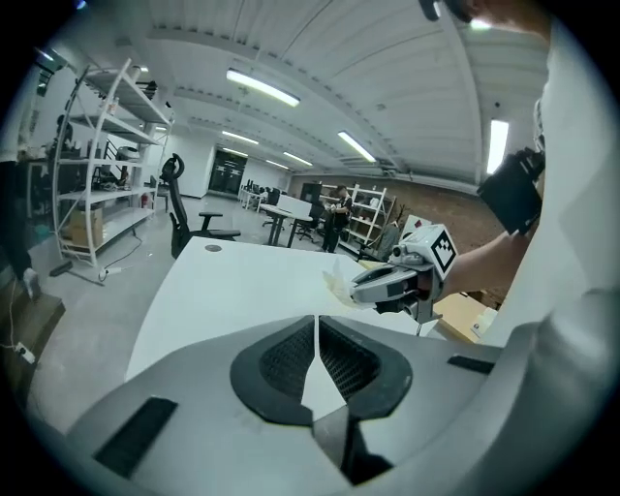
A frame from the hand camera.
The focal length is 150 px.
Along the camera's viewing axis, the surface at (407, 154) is 2.75 meters out.
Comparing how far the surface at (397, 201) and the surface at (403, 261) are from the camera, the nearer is the surface at (403, 261).
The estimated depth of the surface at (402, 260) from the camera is 0.23 meters.
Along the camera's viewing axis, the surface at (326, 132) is 3.15 meters out.
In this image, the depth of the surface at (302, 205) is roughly 2.31 meters.
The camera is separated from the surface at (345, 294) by 0.21 meters.
